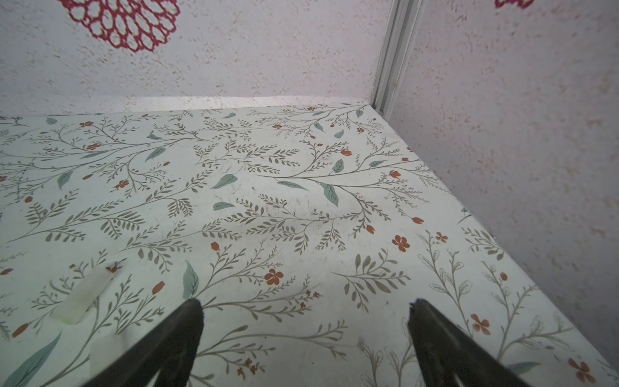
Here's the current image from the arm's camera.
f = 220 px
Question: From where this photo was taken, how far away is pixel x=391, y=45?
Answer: 41.8 centimeters

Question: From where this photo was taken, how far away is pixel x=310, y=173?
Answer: 28.5 centimeters

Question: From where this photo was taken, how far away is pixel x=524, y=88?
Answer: 24.1 centimeters

